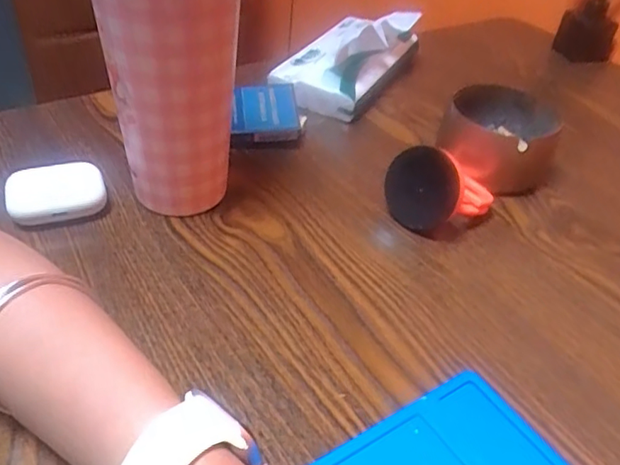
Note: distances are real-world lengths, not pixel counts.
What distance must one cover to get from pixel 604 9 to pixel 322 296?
51.8 cm

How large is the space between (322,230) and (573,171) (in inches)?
8.96

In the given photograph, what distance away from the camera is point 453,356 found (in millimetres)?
307

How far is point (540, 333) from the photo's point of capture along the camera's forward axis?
32.4 centimetres

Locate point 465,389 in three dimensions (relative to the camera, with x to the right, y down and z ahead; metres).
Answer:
(0.080, 0.081, 0.287)

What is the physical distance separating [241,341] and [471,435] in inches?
4.91

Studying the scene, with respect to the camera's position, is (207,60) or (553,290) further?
(553,290)

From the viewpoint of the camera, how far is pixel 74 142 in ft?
1.407

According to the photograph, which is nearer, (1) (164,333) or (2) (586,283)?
(1) (164,333)

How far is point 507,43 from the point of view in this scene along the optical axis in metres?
0.657

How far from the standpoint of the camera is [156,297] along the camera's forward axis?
319 millimetres

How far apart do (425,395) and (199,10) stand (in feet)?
0.749

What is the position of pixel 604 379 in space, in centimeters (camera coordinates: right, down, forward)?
(15.9, 8.0, 30.4)

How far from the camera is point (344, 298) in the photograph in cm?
33.4

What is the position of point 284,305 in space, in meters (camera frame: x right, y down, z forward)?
(-0.015, 0.043, 0.323)

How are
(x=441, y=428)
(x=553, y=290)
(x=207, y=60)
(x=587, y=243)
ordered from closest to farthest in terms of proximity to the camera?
(x=441, y=428)
(x=207, y=60)
(x=553, y=290)
(x=587, y=243)

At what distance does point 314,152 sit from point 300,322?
0.580 feet

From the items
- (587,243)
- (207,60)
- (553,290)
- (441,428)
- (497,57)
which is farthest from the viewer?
(497,57)

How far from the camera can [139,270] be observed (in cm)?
33.1

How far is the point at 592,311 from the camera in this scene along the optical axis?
342 millimetres

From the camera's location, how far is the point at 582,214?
1.369 feet

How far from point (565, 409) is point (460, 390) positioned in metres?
0.055

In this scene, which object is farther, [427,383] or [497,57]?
[497,57]
